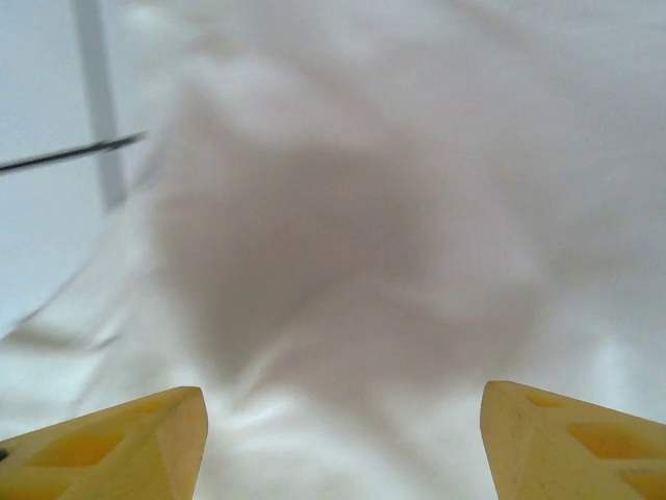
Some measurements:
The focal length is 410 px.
Q1. The surface at x=255, y=434 or the surface at x=238, y=18: which one is nearer the camera?
Options: the surface at x=238, y=18 | the surface at x=255, y=434
A1. the surface at x=255, y=434

Q2. The surface at x=549, y=468 or the surface at x=620, y=68: which one is nearer the camera?
Options: the surface at x=620, y=68 | the surface at x=549, y=468
A2. the surface at x=549, y=468

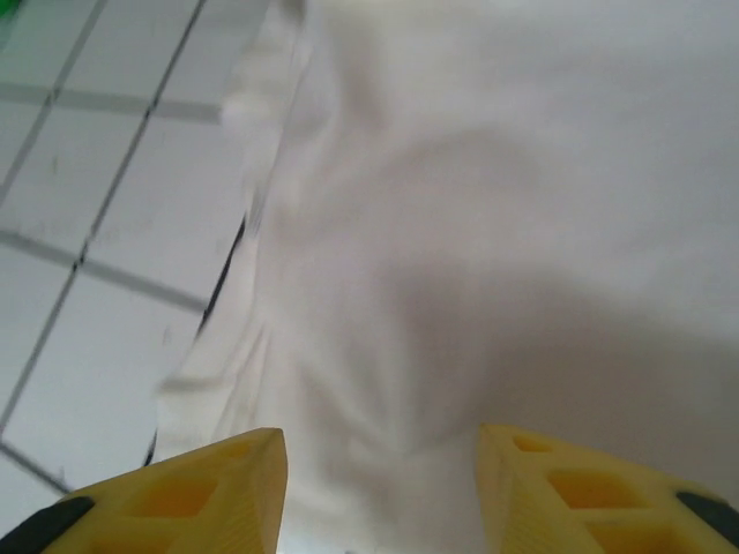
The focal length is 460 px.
Q3. The surface at x=431, y=389 or the surface at x=116, y=264: which one is nearer the camera?
Options: the surface at x=431, y=389 | the surface at x=116, y=264
A3. the surface at x=431, y=389

